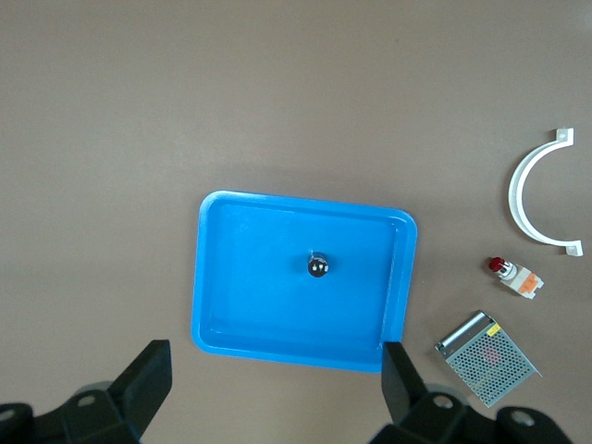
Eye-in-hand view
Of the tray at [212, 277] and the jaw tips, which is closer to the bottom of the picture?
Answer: The jaw tips.
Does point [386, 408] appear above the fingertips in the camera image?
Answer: No.
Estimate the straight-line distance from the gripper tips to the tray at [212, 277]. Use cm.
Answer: 44.1 cm.
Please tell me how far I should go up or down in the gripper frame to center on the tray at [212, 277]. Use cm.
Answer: Down: 5.8 cm.
